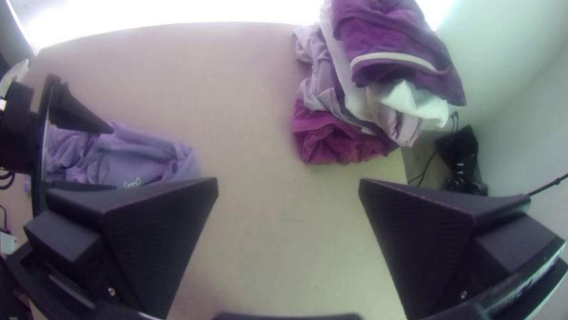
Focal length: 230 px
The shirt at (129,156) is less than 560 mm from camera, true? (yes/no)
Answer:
yes
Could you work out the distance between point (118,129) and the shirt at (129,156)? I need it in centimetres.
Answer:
About 6.2 cm apart.
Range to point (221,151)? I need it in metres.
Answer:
That's 0.377 m.
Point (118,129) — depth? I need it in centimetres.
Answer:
Estimated at 32.9 cm.
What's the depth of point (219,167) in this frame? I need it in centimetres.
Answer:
Close to 36.7 cm.
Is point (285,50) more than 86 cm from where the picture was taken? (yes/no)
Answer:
no
